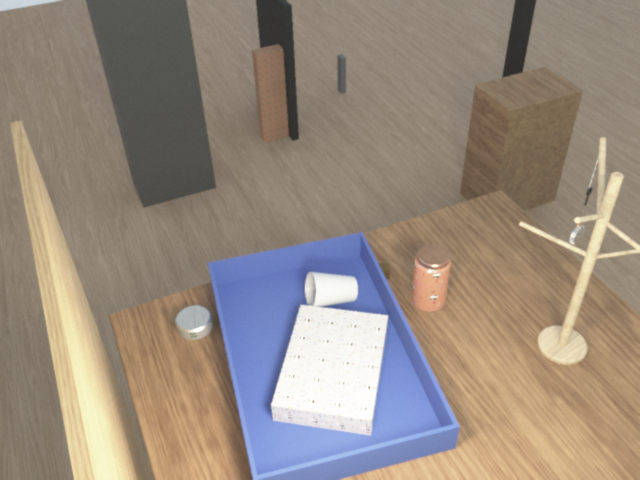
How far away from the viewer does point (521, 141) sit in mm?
2770

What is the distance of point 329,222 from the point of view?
9.992 ft

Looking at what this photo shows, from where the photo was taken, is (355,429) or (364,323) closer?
(355,429)

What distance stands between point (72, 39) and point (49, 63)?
1.215 feet

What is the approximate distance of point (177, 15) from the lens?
8.785 feet

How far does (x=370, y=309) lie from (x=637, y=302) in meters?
1.529

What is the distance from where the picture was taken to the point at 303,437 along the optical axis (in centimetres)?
133.7

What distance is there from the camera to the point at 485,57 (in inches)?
167.95

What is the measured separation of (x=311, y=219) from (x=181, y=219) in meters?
0.607

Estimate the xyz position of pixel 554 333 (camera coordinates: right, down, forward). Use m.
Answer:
(0.536, 0.214, 1.515)

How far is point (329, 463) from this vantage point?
1223 millimetres

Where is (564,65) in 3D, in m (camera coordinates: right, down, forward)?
(1.533, -1.094, 4.154)

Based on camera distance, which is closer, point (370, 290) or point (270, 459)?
point (270, 459)

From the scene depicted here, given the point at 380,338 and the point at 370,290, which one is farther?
the point at 370,290

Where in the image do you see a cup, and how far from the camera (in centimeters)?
[329,289], 152.7 centimeters

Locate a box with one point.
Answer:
(332, 370)

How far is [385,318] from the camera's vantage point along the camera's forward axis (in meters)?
1.500

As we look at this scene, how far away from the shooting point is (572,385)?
1.422 m

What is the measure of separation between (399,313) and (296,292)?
287 mm
